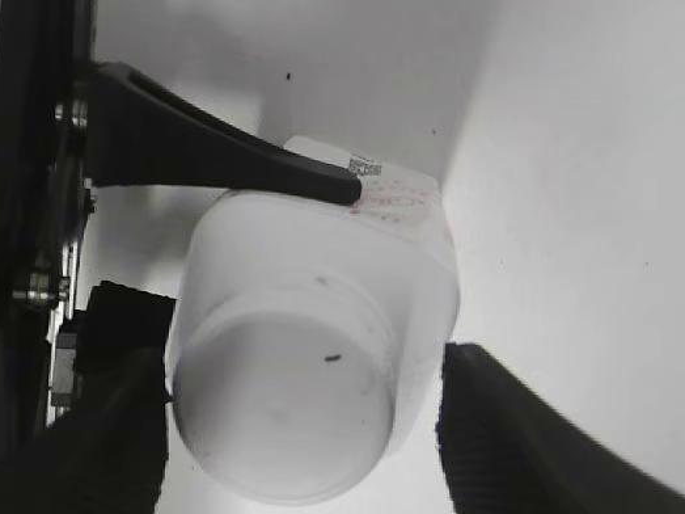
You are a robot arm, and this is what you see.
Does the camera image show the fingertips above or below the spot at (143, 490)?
above

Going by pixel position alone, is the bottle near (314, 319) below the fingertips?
no

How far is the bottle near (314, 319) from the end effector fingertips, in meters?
0.02

